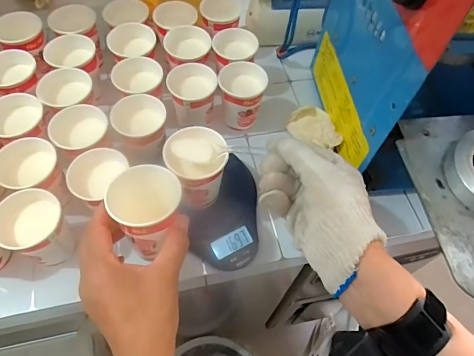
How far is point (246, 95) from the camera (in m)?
0.498
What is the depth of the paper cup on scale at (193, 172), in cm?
41.8
